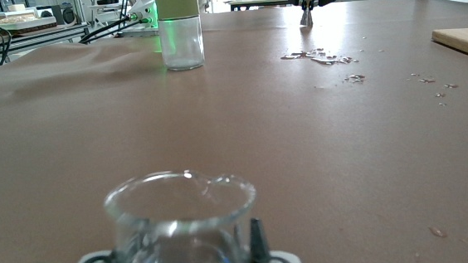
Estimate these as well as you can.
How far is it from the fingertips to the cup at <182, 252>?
5.0 cm.
